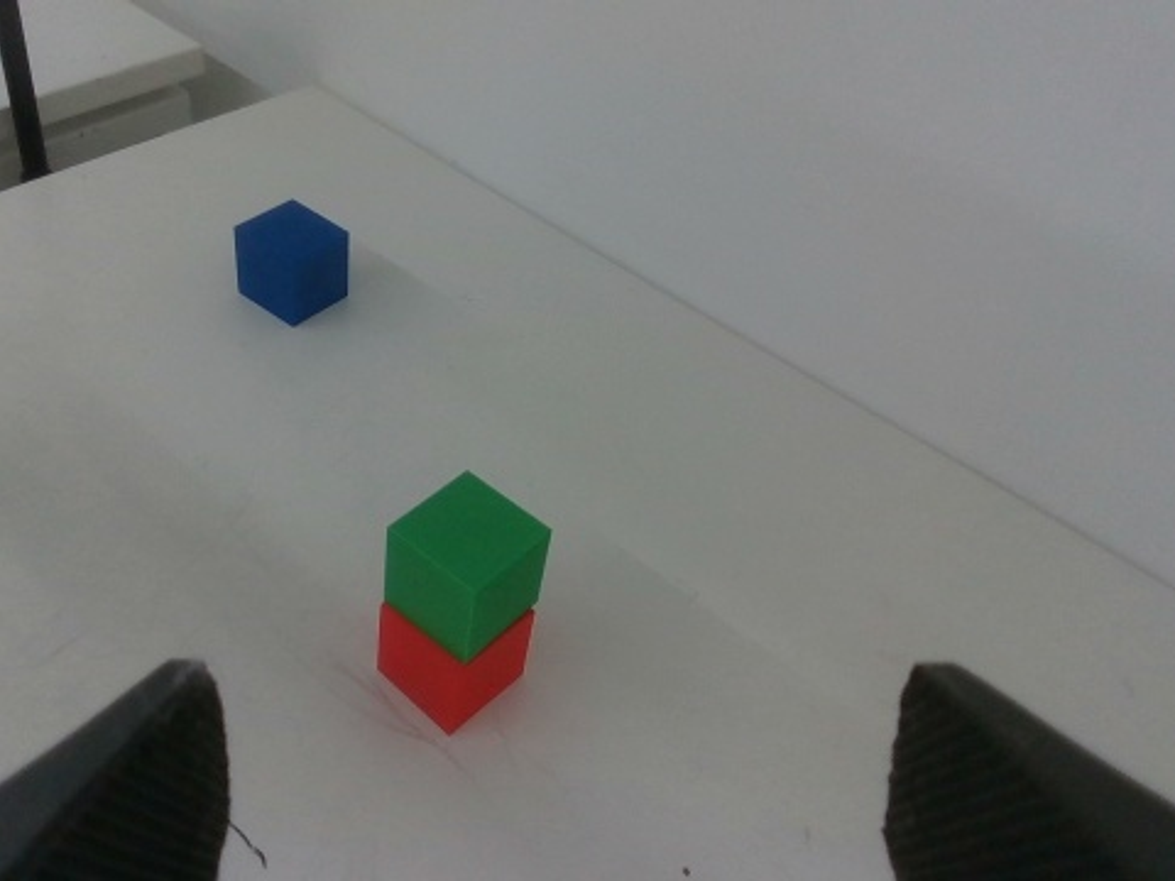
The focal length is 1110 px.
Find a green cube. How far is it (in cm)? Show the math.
Pixel: (466, 542)
Endpoints: (403, 514), (524, 610)
Apparent span = sqrt((524 - 403)^2 + (610 - 514)^2) = 154 px
Actual span: about 7.0 cm
Depth = focal length * actual span / apparent span = 1110 * 7.0 / 154 = 50.5 cm
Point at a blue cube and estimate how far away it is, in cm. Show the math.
Pixel: (292, 243)
Endpoints: (292, 201), (292, 324)
Apparent span = 324 - 201 = 123 px
Actual span: about 7.7 cm
Depth = focal length * actual span / apparent span = 1110 * 7.7 / 123 = 69.5 cm
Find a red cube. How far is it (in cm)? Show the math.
Pixel: (449, 686)
Endpoints: (377, 667), (522, 672)
Apparent span = sqrt((522 - 377)^2 + (672 - 667)^2) = 145 px
Actual span: about 6.9 cm
Depth = focal length * actual span / apparent span = 1110 * 6.9 / 145 = 52.8 cm
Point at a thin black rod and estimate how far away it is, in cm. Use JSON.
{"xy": [35, 133], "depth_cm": 81.1}
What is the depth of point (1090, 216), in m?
0.57
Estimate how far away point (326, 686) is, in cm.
52.9
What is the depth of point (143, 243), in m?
0.75
